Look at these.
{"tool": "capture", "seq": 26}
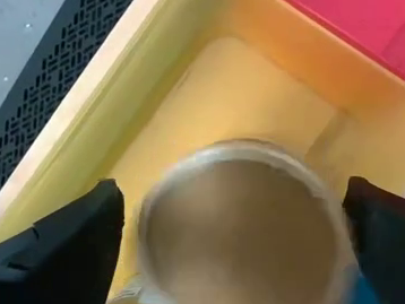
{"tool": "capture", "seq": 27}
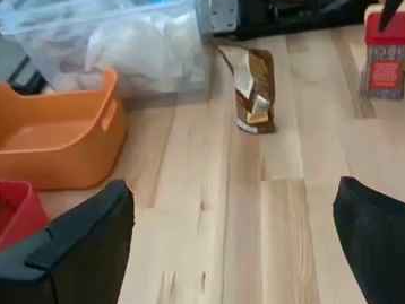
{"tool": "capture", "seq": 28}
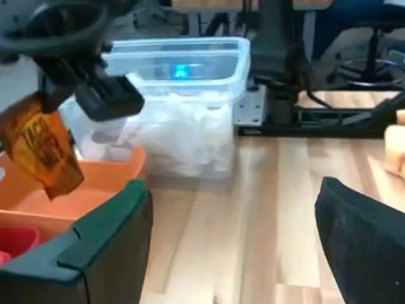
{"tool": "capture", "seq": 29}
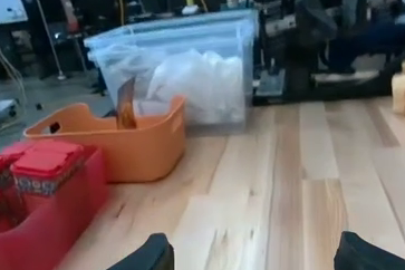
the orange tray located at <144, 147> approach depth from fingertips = 0.34 meters
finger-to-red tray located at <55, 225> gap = 0.29 meters
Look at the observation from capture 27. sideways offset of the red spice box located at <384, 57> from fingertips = right: 0.19 meters
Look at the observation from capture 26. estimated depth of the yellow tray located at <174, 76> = 0.22 meters
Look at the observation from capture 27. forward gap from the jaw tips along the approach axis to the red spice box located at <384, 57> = 0.30 meters
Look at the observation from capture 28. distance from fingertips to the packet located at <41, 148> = 0.33 meters
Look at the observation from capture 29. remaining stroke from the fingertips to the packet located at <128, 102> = 0.42 meters
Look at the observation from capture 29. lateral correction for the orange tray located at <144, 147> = left
